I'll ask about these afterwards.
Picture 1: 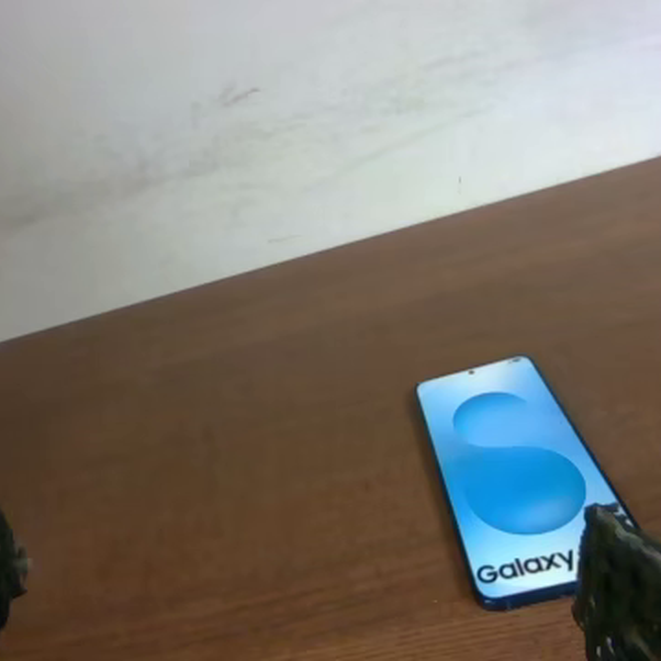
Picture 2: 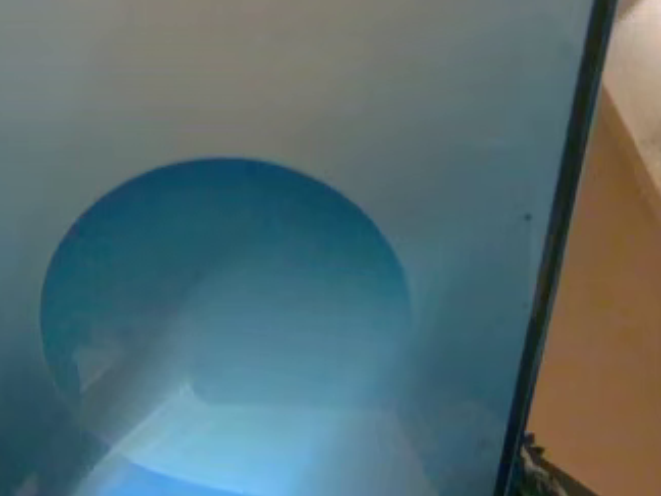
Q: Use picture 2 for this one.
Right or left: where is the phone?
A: left
